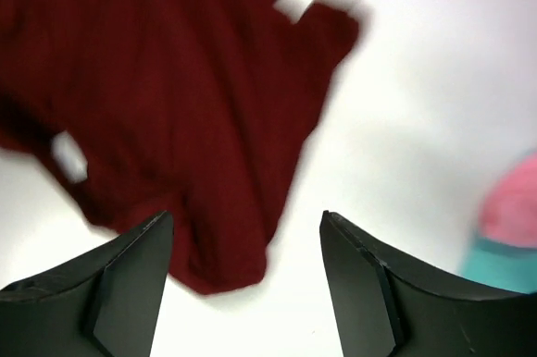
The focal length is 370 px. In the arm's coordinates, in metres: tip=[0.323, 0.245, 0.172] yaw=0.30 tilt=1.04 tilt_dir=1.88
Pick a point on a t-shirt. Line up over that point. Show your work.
T-shirt: pixel (165, 87)
Where the gripper would land: (254, 229)
Error right in the image ~ -0.075 m
Error up in the image ~ 0.120 m
Image right, in the arm's axes = (cos(yaw), sin(yaw)) = (cos(0.30), sin(0.30)) = (0.955, 0.296)
Image up, in the arm's axes = (-sin(yaw), cos(yaw)) = (-0.296, 0.955)
Move = error right * image right + error up * image up = -0.075 * (0.955, 0.296) + 0.120 * (-0.296, 0.955) = (-0.107, 0.092) m
New position = tip + move = (0.323, 0.245) + (-0.107, 0.092) = (0.216, 0.337) m
Distance to move = sqrt((-0.107)**2 + 0.092**2) = 0.141 m
Lined up to begin with (within 0.02 m)? 0.141 >= 0.02, so no
